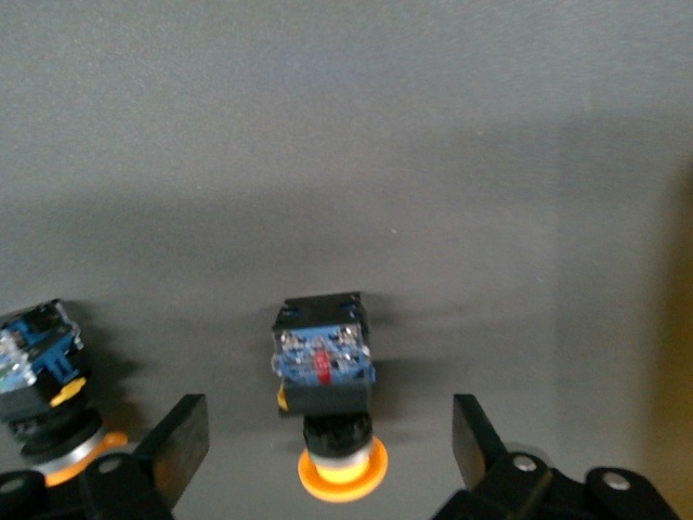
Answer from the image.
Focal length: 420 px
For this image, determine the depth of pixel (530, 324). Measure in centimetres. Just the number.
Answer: 18.2
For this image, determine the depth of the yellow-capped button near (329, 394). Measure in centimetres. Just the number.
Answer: 16.3
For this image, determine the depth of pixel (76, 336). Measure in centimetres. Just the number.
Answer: 18.3
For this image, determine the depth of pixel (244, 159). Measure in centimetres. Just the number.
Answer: 15.9
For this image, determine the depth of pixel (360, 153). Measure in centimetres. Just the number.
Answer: 15.8
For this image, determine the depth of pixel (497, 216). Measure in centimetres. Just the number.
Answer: 16.6
